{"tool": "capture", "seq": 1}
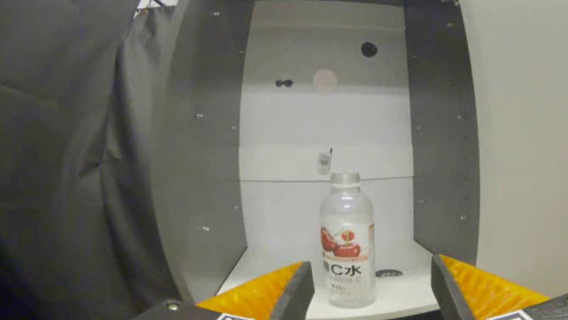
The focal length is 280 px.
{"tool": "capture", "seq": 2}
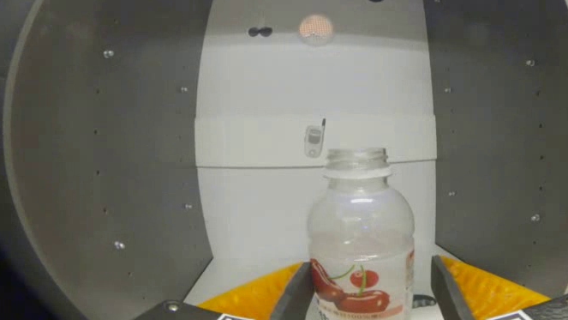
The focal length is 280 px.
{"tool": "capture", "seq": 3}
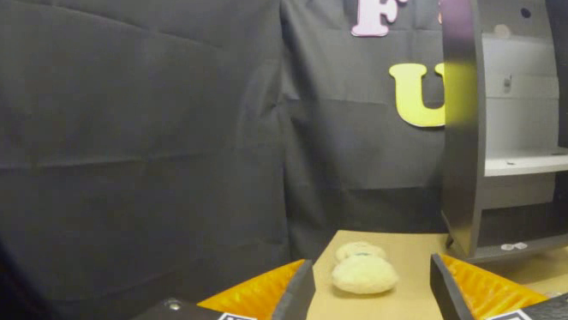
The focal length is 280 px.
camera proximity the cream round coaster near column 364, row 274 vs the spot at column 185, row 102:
the cream round coaster near column 364, row 274
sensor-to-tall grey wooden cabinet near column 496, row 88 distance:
23.0 inches
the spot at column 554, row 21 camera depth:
16.2 inches
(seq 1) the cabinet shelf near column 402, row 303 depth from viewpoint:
11.9 inches
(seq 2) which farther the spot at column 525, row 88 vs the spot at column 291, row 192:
the spot at column 291, row 192
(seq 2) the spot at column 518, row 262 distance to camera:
7.3 inches
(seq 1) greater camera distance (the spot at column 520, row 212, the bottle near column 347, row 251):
the bottle near column 347, row 251
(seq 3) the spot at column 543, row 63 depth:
19.4 inches
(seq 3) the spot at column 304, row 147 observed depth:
46.4 inches
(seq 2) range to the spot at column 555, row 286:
4.9 inches
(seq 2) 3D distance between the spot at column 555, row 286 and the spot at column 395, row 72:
15.5 inches
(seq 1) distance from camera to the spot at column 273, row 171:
22.7 inches
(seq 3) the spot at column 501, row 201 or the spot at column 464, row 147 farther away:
the spot at column 501, row 201
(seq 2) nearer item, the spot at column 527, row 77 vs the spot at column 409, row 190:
the spot at column 527, row 77
